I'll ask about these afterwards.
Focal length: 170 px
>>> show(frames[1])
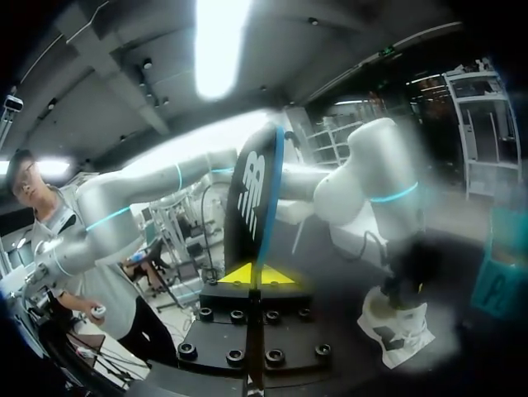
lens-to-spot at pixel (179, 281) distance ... 169 centimetres.
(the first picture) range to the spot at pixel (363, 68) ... 244 centimetres.
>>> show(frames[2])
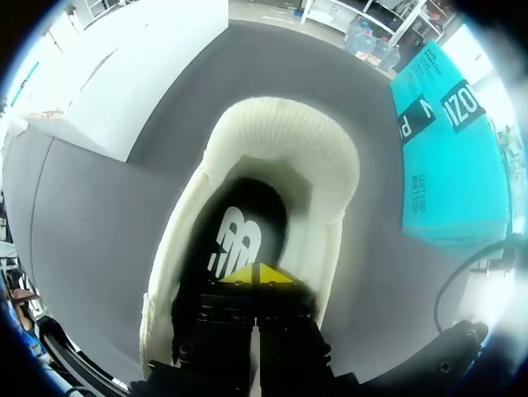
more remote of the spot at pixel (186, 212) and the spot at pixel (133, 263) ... The spot at pixel (133, 263).
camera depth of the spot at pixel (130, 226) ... 14 centimetres.
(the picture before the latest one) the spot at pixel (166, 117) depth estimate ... 394 centimetres.
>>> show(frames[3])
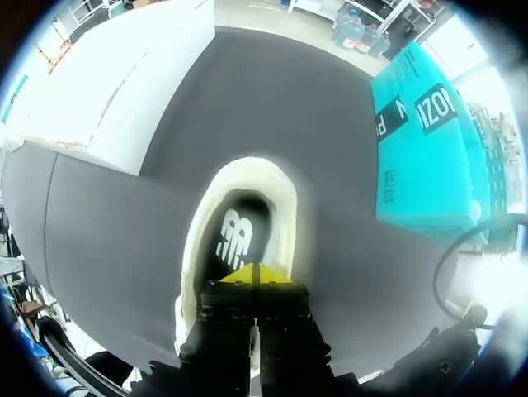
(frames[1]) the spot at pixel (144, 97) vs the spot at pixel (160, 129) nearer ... The spot at pixel (144, 97).
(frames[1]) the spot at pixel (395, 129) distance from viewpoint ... 19 centimetres.
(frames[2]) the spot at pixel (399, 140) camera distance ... 19 centimetres.
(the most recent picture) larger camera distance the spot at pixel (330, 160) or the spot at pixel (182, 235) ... The spot at pixel (330, 160).
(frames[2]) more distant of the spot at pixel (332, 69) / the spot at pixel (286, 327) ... The spot at pixel (332, 69).
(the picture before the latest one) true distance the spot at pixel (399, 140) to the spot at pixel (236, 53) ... 27 centimetres.
